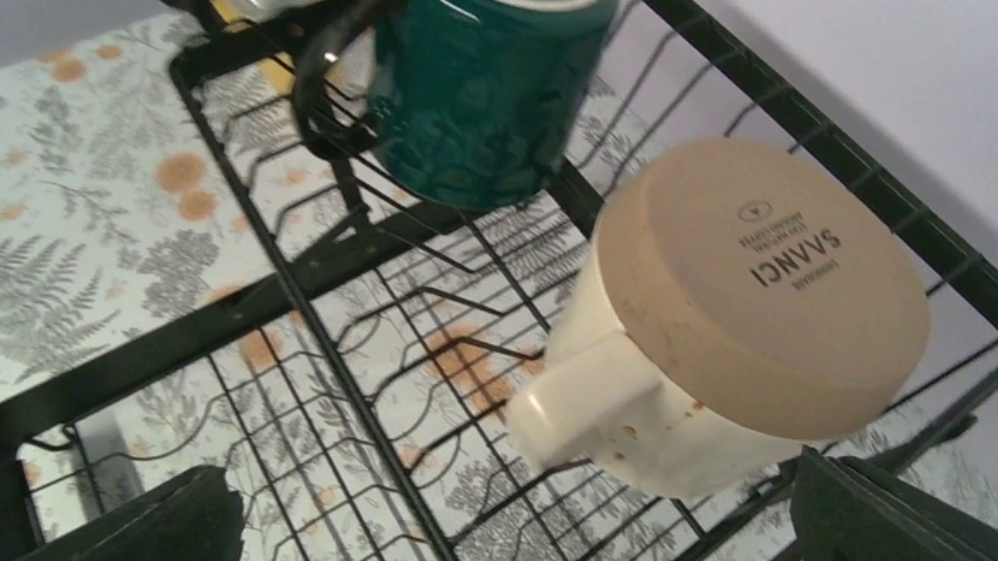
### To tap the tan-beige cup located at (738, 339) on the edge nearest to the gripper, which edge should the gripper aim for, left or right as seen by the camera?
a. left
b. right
a.

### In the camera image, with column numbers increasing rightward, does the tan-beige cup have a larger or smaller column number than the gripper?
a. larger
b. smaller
a.

